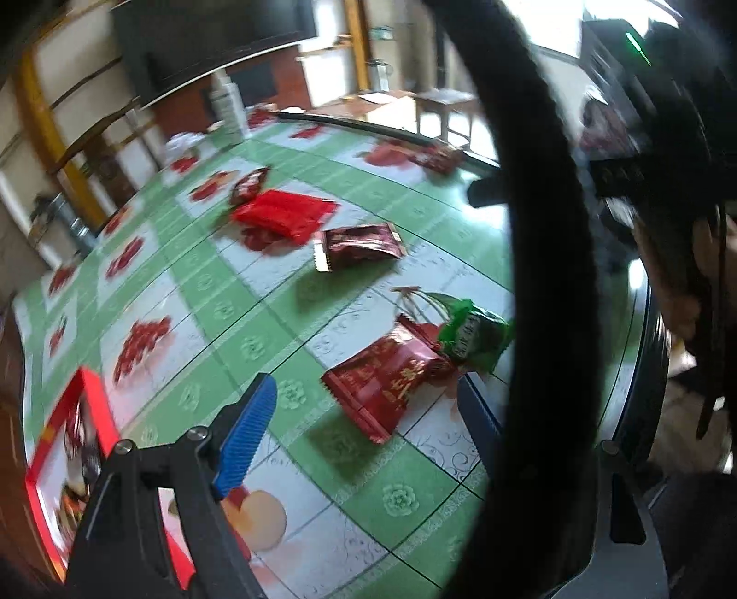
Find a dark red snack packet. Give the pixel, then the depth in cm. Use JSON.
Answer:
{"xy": [387, 383], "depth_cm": 15.5}

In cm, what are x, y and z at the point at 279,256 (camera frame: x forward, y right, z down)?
(25.2, -8.0, -4.4)

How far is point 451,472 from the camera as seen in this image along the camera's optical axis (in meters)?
0.138

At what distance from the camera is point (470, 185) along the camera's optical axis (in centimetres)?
14.7

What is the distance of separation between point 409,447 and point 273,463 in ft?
0.279

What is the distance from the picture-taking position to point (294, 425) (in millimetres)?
165

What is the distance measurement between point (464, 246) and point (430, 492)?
7.58 inches

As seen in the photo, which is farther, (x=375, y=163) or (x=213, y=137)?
(x=213, y=137)

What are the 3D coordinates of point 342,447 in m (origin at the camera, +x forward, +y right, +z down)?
(0.155, -0.014, 0.086)

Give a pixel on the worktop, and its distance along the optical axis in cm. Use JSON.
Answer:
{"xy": [221, 295], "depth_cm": 23.5}

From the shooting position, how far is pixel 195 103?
1.052 m

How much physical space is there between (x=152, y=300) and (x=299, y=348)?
197 millimetres

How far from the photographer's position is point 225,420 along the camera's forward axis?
79mm

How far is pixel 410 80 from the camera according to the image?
206.4 cm

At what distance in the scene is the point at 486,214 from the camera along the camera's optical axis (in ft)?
0.830

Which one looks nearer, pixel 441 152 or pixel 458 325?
pixel 458 325

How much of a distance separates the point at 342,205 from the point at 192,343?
19.9cm

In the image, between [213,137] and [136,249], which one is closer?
[136,249]

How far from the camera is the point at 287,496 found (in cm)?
13.9

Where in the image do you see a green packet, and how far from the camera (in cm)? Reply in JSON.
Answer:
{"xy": [475, 332], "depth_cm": 16.8}
